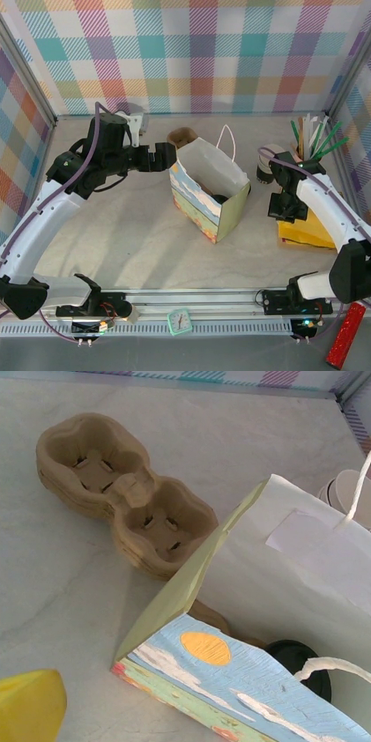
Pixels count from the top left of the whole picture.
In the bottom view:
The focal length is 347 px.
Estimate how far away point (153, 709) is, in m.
0.386
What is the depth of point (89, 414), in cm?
39.7
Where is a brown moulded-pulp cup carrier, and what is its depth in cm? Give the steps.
Location: (118, 490)
Endpoints: (96, 518), (149, 457)
Span in pixels = √((149 - 96)² + (518 - 457)²) = 81 px
True span ≈ 9.5 cm
Depth = focal length × true span / span in pixels = 347 × 9.5 / 81 = 40.7 cm
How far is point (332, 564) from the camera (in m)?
0.270
